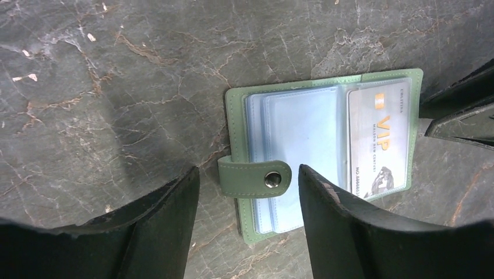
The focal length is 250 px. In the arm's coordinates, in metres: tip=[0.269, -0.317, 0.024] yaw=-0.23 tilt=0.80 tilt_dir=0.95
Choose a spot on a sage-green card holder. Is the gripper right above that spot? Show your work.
Sage-green card holder: at (249, 182)
Spot straight below the gripper: (247, 171)
Gap right in the picture ≈ -0.002 m
Gap up in the picture ≈ -0.004 m
Picture right, in the arm's axes = (cos(yaw), sin(yaw)) = (cos(-0.23), sin(-0.23)) = (0.974, -0.228)
Picture up, in the arm's axes = (-sin(yaw), cos(yaw)) = (0.228, 0.974)
Move = gap right × picture right + gap up × picture up = -0.002 × (0.974, -0.228) + (-0.004) × (0.228, 0.974) = (-0.003, -0.003) m
New position = tip + move = (0.269, -0.317) + (-0.003, -0.003) = (0.266, -0.320) m
Distance to move = √((-0.003)² + (-0.003)²) = 0.004 m
Lined up (within 0.02 m)? 0.004 < 0.02, so yes
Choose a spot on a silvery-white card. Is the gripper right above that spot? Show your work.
Silvery-white card: at (378, 104)
Spot straight below the gripper: (247, 171)
Gap right in the picture ≈ 0.104 m
Gap up in the picture ≈ 0.040 m
Picture right, in the arm's axes = (cos(yaw), sin(yaw)) = (cos(-0.23), sin(-0.23)) = (0.974, -0.228)
Picture up, in the arm's axes = (-sin(yaw), cos(yaw)) = (0.228, 0.974)
Move = gap right × picture right + gap up × picture up = 0.104 × (0.974, -0.228) + 0.040 × (0.228, 0.974) = (0.110, 0.015) m
New position = tip + move = (0.269, -0.317) + (0.110, 0.015) = (0.379, -0.302) m
Distance to move = √(0.110² + 0.015²) = 0.111 m
Lined up (within 0.02 m)? 0.111 ≥ 0.02, so no
